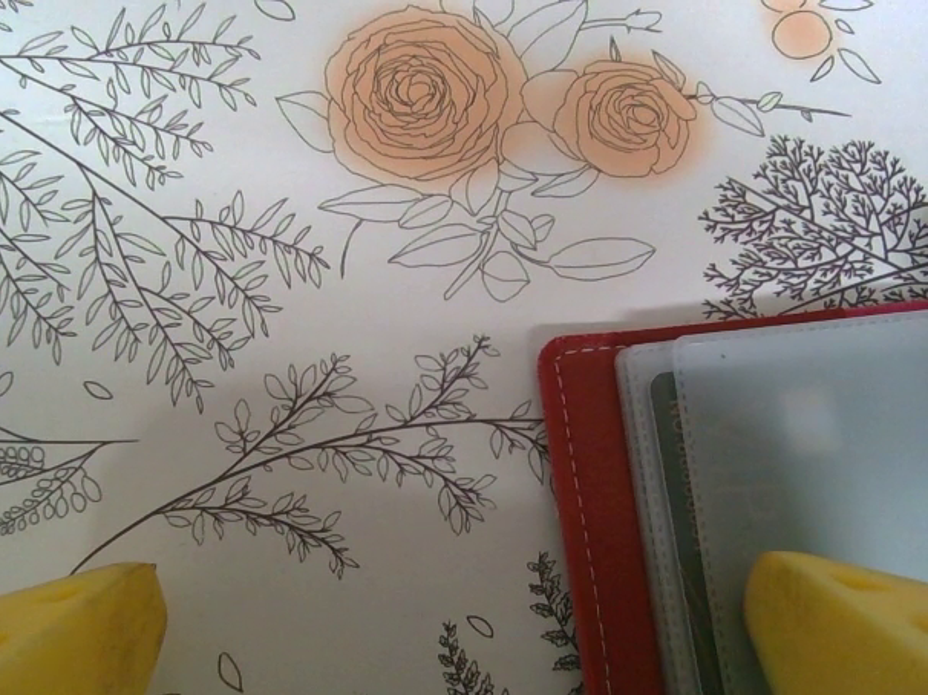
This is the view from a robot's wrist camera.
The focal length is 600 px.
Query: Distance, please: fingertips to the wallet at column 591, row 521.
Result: About 2.7 cm straight-line.
